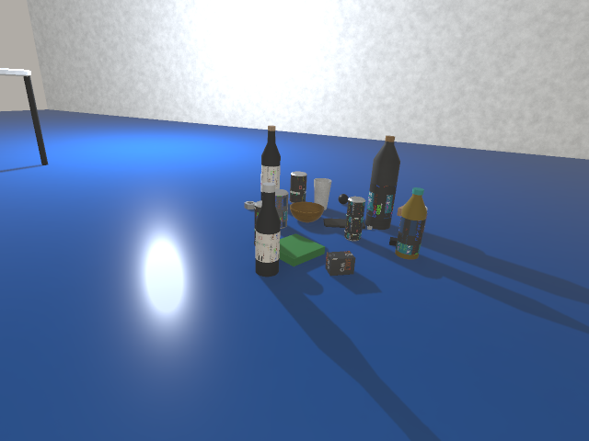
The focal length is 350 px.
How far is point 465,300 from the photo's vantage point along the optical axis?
81.6cm

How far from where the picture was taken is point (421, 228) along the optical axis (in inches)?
38.40

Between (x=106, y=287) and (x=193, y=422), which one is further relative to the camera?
(x=106, y=287)

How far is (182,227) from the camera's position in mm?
1144

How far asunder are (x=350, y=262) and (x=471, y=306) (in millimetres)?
291

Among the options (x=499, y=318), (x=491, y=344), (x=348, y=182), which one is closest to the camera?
(x=491, y=344)

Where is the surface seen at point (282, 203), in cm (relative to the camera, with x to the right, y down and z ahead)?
(-4.0, -5.5, 113.7)

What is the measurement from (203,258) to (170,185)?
77.0 cm

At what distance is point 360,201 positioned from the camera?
1.06m

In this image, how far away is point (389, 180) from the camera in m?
1.15

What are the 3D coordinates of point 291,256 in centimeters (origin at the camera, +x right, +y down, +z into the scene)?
(-0.9, 9.7, 93.1)

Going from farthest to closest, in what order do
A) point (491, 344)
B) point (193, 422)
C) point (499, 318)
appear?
point (499, 318) → point (491, 344) → point (193, 422)

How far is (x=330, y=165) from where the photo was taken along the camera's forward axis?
7.114ft

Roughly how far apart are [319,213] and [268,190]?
1.406 feet

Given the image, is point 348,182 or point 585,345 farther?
point 348,182

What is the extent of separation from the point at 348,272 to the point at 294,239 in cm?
20.9

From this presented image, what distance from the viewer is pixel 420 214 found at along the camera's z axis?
95.5 centimetres

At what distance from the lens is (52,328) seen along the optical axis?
0.66 metres

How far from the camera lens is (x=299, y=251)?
3.166 feet

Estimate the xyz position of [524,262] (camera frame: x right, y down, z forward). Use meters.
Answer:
(0.670, 0.122, 1.023)

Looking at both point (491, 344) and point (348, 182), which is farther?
point (348, 182)

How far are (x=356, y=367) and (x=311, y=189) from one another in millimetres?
1112

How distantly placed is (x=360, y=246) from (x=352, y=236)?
44 millimetres
